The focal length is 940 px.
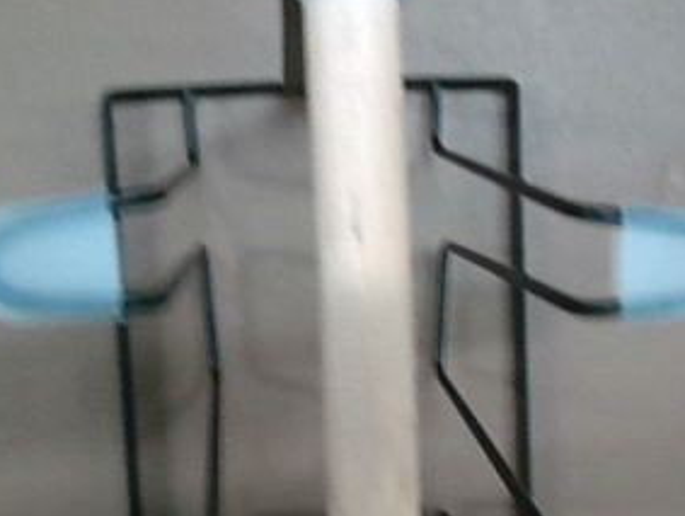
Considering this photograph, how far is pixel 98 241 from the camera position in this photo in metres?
0.162

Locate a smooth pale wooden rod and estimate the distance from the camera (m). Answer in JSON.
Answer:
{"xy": [359, 270], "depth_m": 0.144}

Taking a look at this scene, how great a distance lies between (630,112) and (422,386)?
0.116m

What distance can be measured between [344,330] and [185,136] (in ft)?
0.573

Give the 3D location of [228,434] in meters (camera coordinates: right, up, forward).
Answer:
(-0.037, -0.058, 0.314)

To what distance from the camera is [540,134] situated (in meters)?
0.311

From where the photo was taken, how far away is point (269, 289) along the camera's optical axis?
0.310 m

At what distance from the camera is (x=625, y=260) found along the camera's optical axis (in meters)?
0.176

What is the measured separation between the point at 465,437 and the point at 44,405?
0.139 m

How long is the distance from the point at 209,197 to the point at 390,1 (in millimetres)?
171

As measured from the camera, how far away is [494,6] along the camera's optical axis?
307mm

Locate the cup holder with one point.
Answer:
(313, 388)

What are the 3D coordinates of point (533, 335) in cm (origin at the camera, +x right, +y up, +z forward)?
(6.5, -2.6, 31.6)

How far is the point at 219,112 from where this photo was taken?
1.003 ft

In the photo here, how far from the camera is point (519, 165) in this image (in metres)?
0.311

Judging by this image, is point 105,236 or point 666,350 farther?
point 666,350

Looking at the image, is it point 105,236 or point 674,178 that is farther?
point 674,178

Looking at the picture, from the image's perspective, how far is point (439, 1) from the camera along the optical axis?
30.6 centimetres
